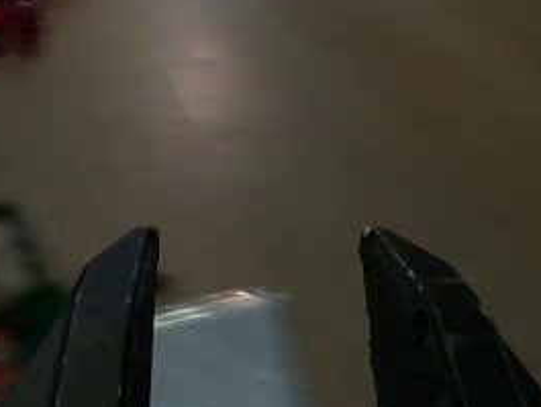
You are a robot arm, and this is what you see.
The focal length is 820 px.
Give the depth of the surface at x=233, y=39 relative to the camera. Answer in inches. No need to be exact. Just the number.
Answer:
15
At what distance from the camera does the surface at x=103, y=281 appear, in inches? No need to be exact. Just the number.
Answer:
4
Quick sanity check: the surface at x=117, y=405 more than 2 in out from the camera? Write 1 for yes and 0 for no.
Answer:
1
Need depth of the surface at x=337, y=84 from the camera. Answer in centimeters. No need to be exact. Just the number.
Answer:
33
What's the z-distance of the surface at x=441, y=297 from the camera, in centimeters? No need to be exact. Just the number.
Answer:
9
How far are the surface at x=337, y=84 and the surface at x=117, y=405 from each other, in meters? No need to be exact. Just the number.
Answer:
0.26
